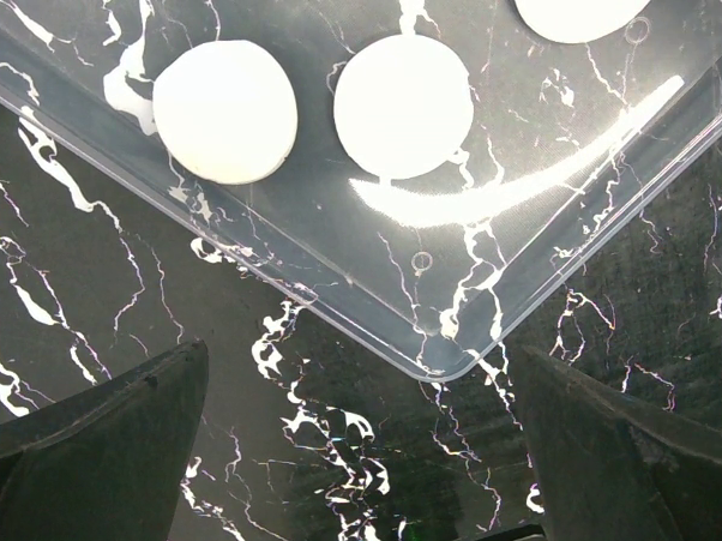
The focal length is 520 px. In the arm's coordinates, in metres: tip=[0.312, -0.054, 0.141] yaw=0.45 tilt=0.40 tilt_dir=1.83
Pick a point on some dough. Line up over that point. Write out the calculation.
Dough: pixel (224, 104)
Spot straight below the gripper: (341, 210)
Gap right in the image ≈ -0.050 m
Gap up in the image ≈ 0.053 m
Image right, in the arm's axes = (cos(yaw), sin(yaw)) = (cos(0.45), sin(0.45)) = (0.900, 0.435)
Image up, in the arm's axes = (-sin(yaw), cos(yaw)) = (-0.435, 0.900)
Move = gap right × image right + gap up × image up = -0.050 × (0.900, 0.435) + 0.053 × (-0.435, 0.900) = (-0.068, 0.026) m
Goal = tip + move = (0.312, -0.054) + (-0.068, 0.026) = (0.244, -0.028) m
Distance to move = √((-0.068)² + 0.026²) = 0.073 m
Already lined up (within 0.02 m)? 0.073 ≥ 0.02, so no
